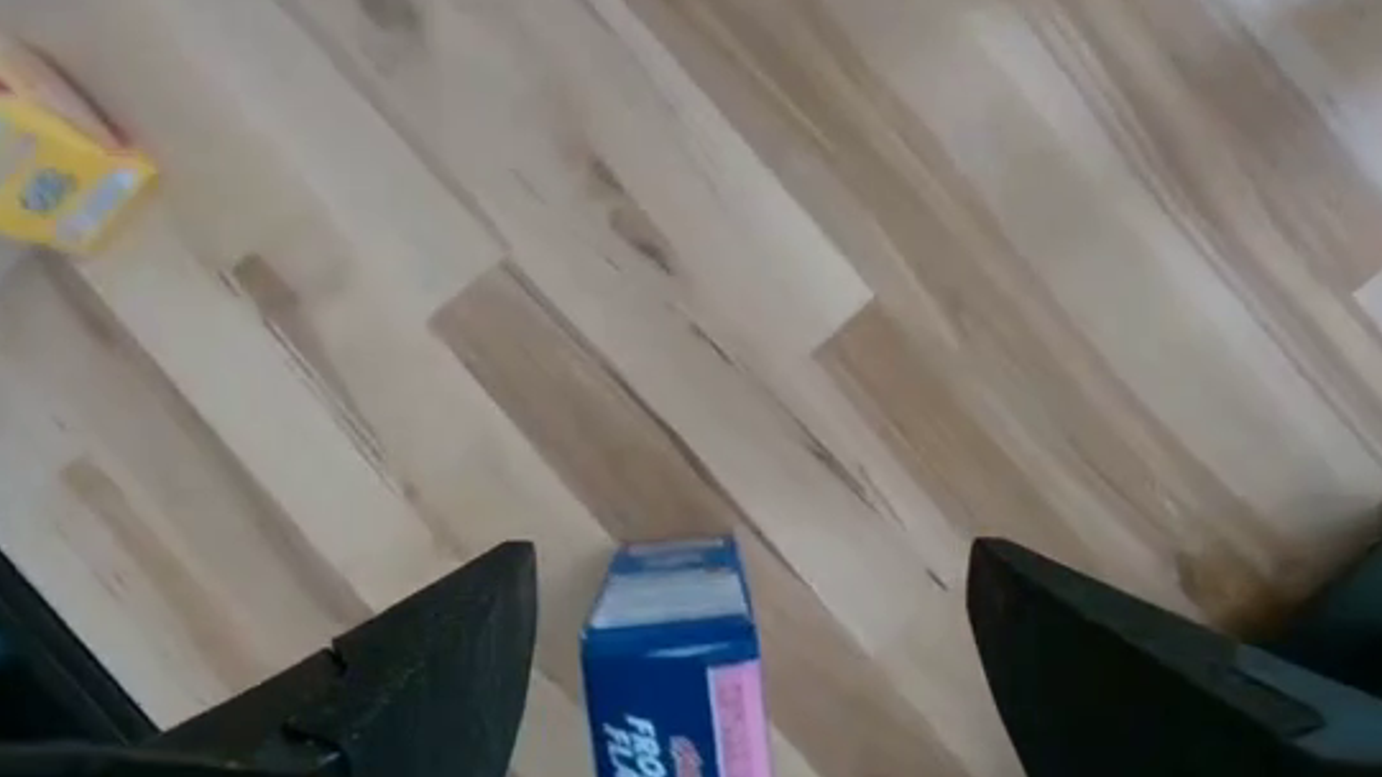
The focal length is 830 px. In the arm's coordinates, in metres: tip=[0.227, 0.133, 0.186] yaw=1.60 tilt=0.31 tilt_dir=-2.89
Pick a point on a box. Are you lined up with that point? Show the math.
Box: pixel (673, 642)
Spot straight below the gripper: (756, 452)
Offset right in the picture ≈ -0.019 m
Offset up in the picture ≈ -0.033 m
Picture right, in the arm's axes = (cos(yaw), sin(yaw)) = (cos(1.60), sin(1.60)) = (-0.029, 1.000)
Picture up, in the arm's axes = (-sin(yaw), cos(yaw)) = (-1.000, -0.029)
Move = offset right × picture right + offset up × picture up = -0.019 × (-0.029, 1.000) + (-0.033) × (-1.000, -0.029) = (0.034, -0.018) m
Goal = tip + move = (0.227, 0.133) + (0.034, -0.018) = (0.261, 0.115) m
Distance to move = √(0.034² + (-0.018)²) = 0.038 m
Lined up (within 0.02 m)? 0.038 ≥ 0.02, so no
